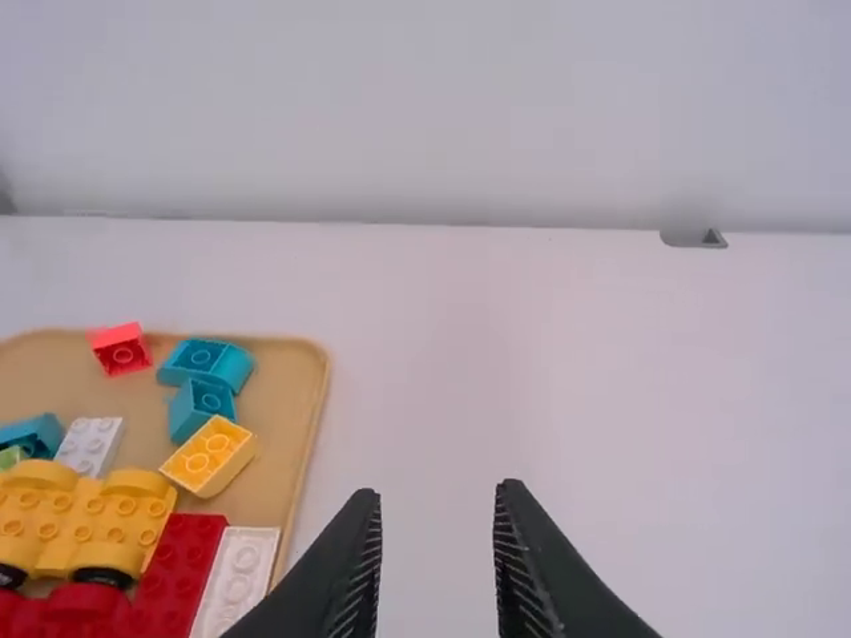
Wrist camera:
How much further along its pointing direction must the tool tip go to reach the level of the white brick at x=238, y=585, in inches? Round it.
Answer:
4 in
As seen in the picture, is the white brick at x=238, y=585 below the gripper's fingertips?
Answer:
Yes
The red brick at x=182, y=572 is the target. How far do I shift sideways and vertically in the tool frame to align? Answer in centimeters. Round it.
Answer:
Left 13 cm / down 16 cm
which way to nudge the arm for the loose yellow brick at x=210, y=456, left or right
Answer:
Left
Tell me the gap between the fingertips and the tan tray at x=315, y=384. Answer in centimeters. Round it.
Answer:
31 cm
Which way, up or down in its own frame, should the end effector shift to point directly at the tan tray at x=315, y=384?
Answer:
Down
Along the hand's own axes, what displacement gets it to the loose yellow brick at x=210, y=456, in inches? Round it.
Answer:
Left 5 in / down 6 in / forward 7 in
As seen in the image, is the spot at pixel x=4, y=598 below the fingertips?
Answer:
Yes
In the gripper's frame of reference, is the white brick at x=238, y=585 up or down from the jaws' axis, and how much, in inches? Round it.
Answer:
Down 7 in
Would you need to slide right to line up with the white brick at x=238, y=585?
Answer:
No
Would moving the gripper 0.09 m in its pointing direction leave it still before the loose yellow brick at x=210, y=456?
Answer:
Yes
